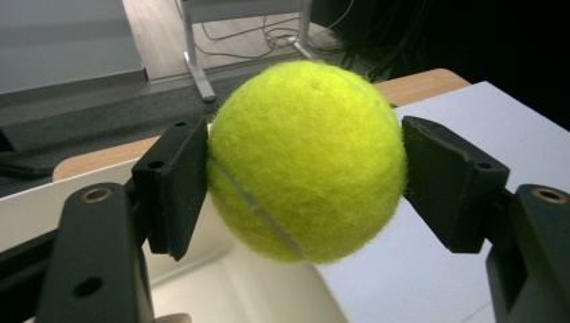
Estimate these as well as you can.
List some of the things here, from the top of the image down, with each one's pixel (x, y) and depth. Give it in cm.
1. black cable: [272, 41], 217.8 cm
2. black cable: [18, 171], 110.4 cm
3. white paper sheet: [405, 275], 31.4 cm

